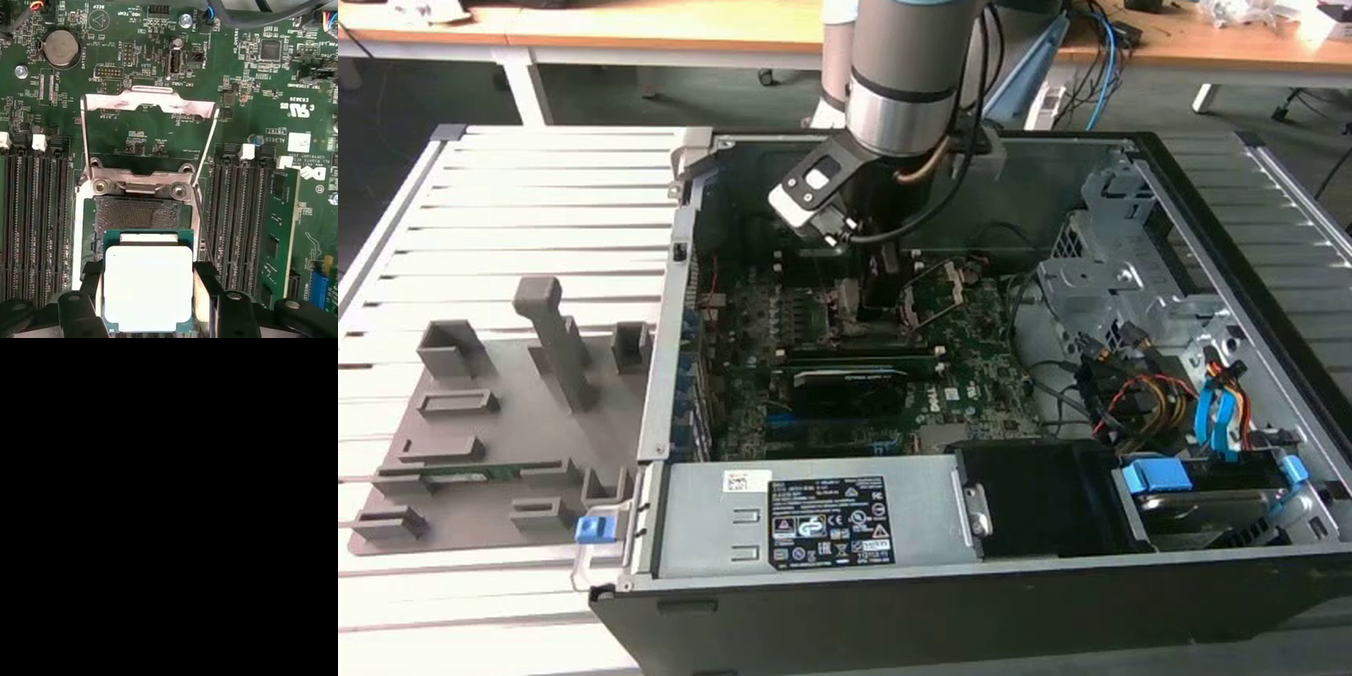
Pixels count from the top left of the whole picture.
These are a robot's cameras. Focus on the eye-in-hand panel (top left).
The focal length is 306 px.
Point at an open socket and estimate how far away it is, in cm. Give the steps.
Pixel: (136, 216)
Edge pixels: (96, 226), (190, 225)
Span in pixels = √((190 − 96)² + (226 − 225)²) = 94 px
Physical span ≈ 5.8 cm
Distance from the camera = focal length × physical span / span in pixels = 306 × 5.8 / 94 = 18.9 cm
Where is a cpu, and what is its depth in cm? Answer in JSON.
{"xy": [147, 285], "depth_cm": 14.3}
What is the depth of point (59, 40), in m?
0.18
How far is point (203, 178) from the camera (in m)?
0.19
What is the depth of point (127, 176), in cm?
18.1
